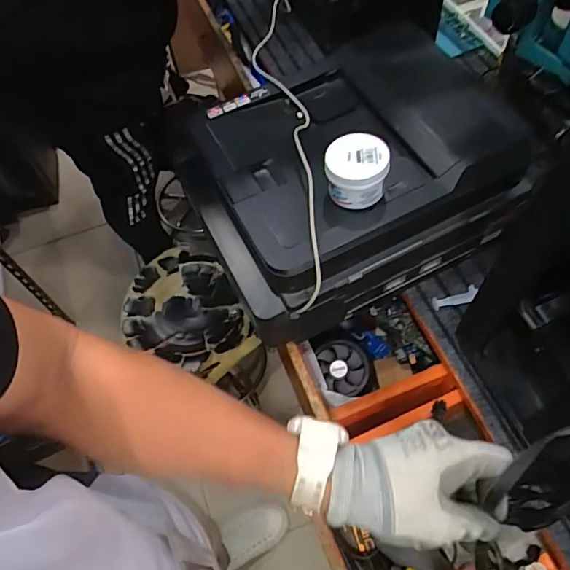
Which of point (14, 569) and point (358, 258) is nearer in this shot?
point (14, 569)

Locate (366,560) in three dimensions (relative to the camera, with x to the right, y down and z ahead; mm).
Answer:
(122, 413, 725)

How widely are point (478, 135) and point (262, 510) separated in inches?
40.44

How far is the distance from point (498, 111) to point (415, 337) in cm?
36.8

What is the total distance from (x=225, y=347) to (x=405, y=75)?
640 mm

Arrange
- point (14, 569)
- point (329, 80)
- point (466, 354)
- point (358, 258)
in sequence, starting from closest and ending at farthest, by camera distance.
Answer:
point (14, 569) < point (358, 258) < point (466, 354) < point (329, 80)

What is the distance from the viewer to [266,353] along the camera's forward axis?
149.7 centimetres

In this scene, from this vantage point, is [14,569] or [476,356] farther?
[476,356]

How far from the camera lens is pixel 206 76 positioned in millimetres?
2436

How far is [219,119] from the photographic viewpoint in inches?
28.81

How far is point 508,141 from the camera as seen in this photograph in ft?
2.120

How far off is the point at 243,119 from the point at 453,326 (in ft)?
1.459

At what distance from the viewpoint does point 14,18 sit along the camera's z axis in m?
0.893

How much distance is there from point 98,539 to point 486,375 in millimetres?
558

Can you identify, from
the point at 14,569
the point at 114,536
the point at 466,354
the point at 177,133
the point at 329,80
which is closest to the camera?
the point at 14,569

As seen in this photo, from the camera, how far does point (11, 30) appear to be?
943 millimetres

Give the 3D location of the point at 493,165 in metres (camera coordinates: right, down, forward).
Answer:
(0.273, -0.156, 0.633)

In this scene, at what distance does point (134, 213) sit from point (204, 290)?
333 millimetres

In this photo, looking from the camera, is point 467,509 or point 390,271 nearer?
point 467,509

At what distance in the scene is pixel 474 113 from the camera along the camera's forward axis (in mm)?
673

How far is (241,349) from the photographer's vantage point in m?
1.062

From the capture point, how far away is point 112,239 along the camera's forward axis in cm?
183.0

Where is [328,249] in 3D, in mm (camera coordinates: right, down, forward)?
(53, -44, 597)
